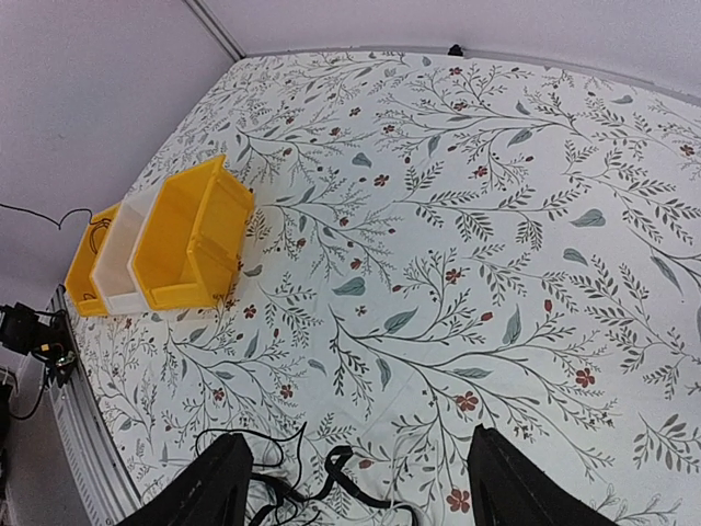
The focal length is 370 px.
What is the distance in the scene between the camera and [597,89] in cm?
32.4

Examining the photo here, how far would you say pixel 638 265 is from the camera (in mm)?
237

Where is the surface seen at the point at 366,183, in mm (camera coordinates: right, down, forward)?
(16, -84, 404)

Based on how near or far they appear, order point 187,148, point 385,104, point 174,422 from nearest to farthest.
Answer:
point 174,422 < point 385,104 < point 187,148

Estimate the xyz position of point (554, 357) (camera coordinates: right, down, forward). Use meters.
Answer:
(0.149, 0.071, 0.241)

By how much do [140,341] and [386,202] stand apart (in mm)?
384

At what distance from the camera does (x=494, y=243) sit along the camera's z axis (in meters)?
0.305

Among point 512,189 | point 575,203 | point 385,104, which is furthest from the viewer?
point 385,104

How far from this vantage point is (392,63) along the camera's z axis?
0.499 meters

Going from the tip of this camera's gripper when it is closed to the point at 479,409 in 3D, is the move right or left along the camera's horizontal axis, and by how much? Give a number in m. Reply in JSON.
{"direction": "right", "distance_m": 0.092}

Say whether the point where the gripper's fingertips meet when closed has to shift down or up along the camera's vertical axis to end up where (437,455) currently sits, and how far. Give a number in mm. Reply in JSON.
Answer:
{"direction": "down", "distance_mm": 92}

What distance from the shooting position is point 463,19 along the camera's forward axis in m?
0.420

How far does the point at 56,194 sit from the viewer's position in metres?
0.654

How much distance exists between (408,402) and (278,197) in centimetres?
29.8

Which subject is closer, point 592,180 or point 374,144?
point 592,180

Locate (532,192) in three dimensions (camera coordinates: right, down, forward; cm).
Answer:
(16.5, -6.2, 31.0)

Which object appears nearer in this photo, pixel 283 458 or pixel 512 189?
pixel 283 458

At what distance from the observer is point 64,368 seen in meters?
0.518

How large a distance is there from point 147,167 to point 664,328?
911mm

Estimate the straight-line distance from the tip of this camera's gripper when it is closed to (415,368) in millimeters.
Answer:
202

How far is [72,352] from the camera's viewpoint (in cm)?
52.8

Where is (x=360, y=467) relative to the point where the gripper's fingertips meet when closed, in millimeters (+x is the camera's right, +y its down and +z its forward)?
(6, 111, 173)

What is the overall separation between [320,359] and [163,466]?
238mm

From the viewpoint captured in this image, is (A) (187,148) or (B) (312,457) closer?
(B) (312,457)

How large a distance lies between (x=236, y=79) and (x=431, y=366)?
2.429 ft

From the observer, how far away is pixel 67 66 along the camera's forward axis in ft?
1.849

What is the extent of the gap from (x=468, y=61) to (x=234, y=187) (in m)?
0.345
